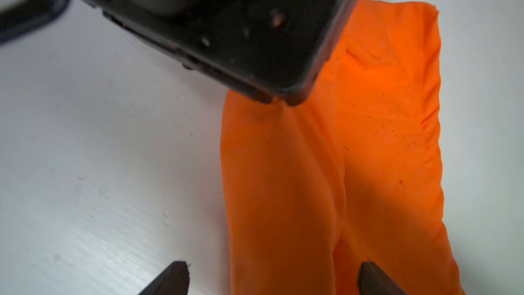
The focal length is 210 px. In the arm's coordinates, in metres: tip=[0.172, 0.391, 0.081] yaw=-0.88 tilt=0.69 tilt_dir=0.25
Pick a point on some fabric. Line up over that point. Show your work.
Fabric: at (368, 116)
Spot straight below the gripper: (242, 236)
Gap right in the image ~ 0.126 m
Gap up in the image ~ 0.102 m
Image right, in the arm's axes = (cos(yaw), sin(yaw)) = (cos(-0.88), sin(-0.88)) = (0.637, -0.771)
Image up, in the arm's axes = (-sin(yaw), cos(yaw)) = (0.771, 0.637)
Move = gap right * image right + gap up * image up = 0.126 * (0.637, -0.771) + 0.102 * (0.771, 0.637) = (0.159, -0.032) m
Target = tip + move = (0.172, 0.391) + (0.159, -0.032) = (0.331, 0.359) m
Distance to move = sqrt(0.159**2 + (-0.032)**2) = 0.162 m
Lined up before the move (within 0.02 m)? 0.162 >= 0.02, so no
